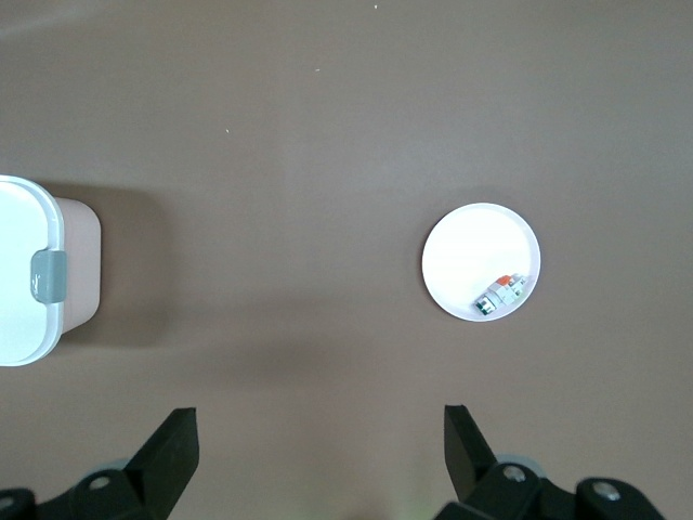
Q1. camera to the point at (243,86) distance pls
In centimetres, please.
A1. 64.2 cm

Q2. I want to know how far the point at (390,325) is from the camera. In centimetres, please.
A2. 67.6 cm

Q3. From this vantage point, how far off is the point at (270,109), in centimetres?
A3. 64.5 cm

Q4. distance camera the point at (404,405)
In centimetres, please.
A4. 68.8 cm

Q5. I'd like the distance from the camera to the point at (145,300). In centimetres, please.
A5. 67.0 cm

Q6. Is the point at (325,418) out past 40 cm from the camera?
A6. yes

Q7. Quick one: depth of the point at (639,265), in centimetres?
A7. 67.0 cm

